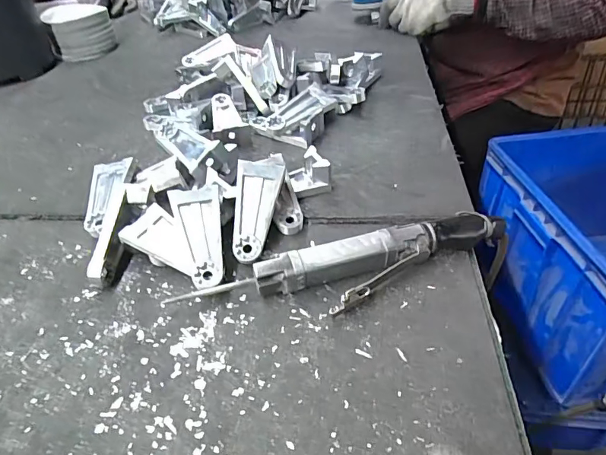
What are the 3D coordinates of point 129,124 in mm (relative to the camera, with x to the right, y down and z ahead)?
(-243, -144, 614)

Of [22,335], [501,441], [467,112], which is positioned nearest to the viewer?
[501,441]

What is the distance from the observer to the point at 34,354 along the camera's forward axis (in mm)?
329

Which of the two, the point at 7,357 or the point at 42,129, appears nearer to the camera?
the point at 7,357

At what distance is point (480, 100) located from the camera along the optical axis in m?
0.90

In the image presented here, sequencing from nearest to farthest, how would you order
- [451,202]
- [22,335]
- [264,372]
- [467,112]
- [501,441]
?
1. [501,441]
2. [264,372]
3. [22,335]
4. [451,202]
5. [467,112]

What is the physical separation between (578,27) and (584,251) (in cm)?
37.4

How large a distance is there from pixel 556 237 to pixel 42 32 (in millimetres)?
946

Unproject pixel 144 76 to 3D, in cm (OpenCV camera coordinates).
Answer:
(-26.9, -25.6, 74.6)

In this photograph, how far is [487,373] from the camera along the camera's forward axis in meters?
0.30

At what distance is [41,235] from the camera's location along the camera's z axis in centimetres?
42.9

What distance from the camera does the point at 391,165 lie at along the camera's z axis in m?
0.48

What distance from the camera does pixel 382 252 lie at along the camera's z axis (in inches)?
14.00

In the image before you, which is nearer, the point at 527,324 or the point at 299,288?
the point at 299,288

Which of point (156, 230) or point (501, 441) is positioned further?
point (156, 230)

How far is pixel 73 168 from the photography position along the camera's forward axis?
52.6 centimetres

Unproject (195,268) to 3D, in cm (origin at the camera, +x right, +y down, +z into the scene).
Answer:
(-8.7, 3.3, 35.4)

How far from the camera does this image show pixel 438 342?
0.32 metres

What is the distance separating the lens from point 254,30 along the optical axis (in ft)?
3.07

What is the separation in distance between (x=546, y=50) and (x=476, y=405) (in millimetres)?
809

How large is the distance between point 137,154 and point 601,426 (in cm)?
82.7

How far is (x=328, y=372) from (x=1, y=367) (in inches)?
9.40

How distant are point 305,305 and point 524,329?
0.65m
